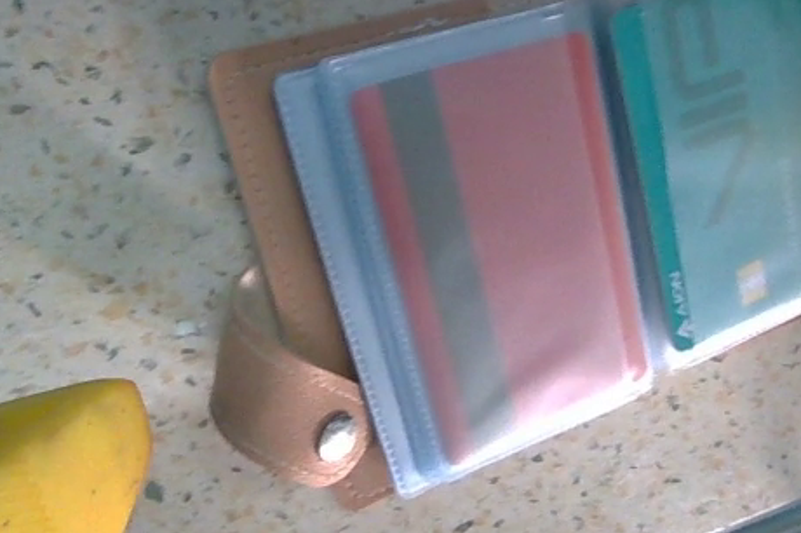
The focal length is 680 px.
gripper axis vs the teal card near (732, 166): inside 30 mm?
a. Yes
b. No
b
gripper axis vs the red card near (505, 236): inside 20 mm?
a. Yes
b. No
a
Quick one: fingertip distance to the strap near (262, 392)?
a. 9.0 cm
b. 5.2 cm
b
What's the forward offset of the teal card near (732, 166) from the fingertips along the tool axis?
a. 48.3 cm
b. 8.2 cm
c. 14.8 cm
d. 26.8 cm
b
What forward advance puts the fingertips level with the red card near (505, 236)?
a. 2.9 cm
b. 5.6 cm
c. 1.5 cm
b
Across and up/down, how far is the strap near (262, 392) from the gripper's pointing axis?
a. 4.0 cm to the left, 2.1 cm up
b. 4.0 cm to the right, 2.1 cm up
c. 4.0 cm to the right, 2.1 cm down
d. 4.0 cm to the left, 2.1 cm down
d
